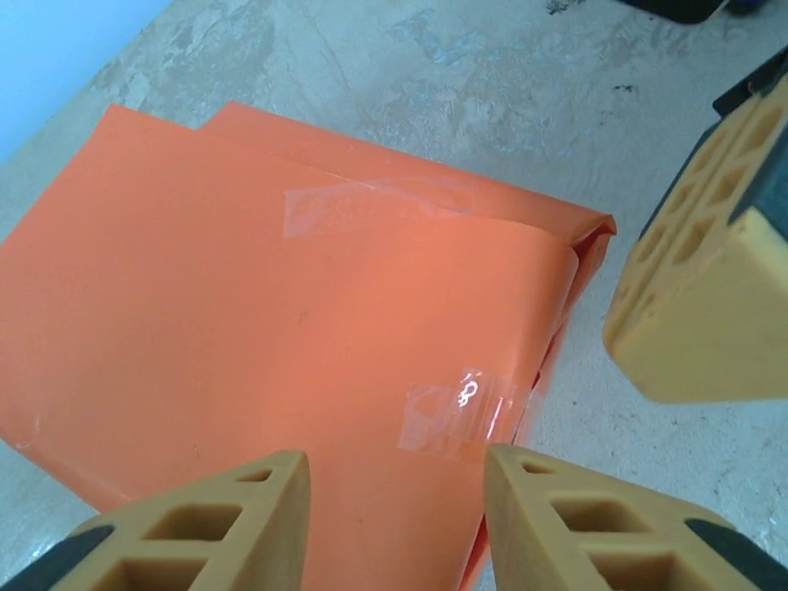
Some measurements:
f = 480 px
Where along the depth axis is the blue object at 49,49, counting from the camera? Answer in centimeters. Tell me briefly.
I'd say 36.6 centimetres.
